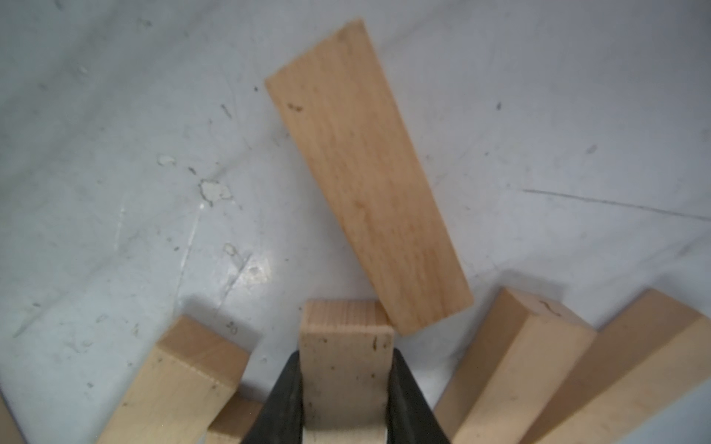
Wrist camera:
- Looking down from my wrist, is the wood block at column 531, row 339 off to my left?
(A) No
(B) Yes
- A
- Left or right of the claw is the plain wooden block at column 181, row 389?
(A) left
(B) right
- A
